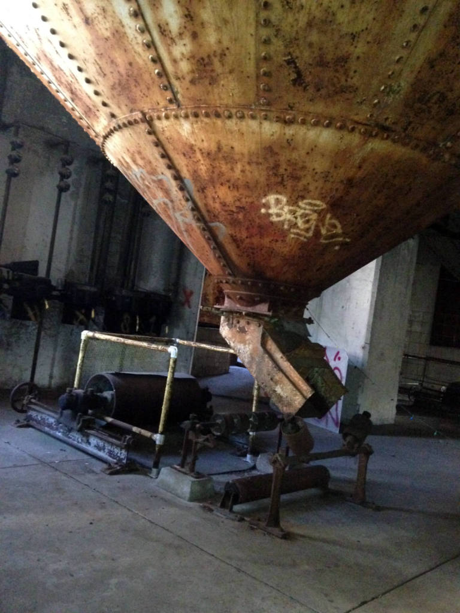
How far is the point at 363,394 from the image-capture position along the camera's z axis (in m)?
9.27

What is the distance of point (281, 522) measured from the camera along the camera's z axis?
417 centimetres

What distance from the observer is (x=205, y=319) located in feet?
48.5

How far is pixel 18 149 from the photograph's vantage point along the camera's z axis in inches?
299

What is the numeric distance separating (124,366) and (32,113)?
446cm

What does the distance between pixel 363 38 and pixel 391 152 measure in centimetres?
59

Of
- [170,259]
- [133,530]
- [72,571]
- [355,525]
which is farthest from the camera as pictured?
[170,259]

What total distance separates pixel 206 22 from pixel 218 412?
702cm

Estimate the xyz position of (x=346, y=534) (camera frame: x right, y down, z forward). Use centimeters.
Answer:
(96, 187, 409)

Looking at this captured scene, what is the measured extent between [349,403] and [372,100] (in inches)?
302

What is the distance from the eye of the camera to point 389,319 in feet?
31.5

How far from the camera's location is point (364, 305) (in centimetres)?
921

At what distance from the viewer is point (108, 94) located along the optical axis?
2818 mm

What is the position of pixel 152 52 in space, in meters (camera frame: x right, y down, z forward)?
(-0.38, -1.25, 2.44)

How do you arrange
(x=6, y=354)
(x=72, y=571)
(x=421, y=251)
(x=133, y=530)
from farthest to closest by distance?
(x=421, y=251)
(x=6, y=354)
(x=133, y=530)
(x=72, y=571)

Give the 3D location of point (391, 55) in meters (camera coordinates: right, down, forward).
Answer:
(0.71, -1.11, 2.21)

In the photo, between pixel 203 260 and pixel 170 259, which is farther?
pixel 170 259

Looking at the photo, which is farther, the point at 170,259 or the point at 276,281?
the point at 170,259

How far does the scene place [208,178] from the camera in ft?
9.21

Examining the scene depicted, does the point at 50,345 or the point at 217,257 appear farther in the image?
the point at 50,345

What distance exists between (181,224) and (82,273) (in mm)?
5957

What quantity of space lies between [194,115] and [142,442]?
179 inches

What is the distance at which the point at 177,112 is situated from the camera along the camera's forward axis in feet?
8.61
